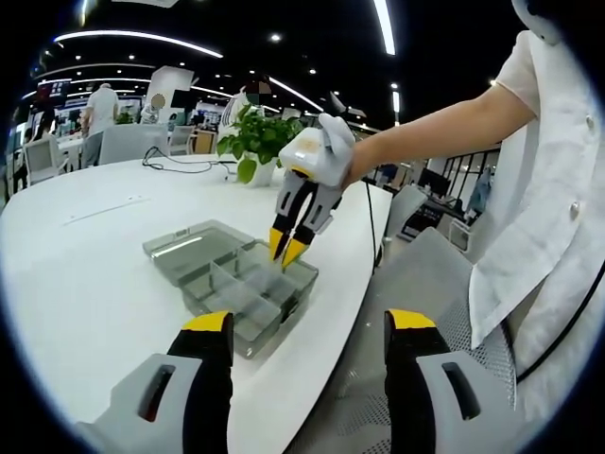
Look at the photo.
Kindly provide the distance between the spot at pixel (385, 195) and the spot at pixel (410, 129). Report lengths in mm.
Straight line: 1317 mm.
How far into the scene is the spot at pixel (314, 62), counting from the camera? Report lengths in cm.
Estimated at 335.2 cm.
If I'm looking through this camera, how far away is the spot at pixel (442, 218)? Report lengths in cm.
I'd estimate 248.4 cm.
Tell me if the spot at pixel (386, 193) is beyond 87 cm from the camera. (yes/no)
yes
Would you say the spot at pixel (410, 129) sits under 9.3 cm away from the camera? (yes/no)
no
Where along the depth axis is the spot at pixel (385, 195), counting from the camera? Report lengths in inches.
Close to 57.1 in.
